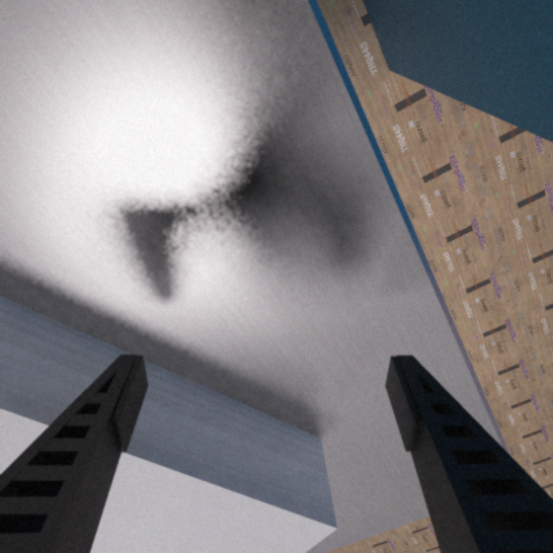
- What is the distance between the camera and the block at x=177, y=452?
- 5.0in.
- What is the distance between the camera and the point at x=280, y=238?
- 5.0in.
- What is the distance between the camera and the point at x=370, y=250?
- 5.1in.
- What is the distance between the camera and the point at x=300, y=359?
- 5.9in.
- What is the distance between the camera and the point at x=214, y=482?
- 5.0in.
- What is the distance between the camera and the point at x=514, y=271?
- 44.7in.
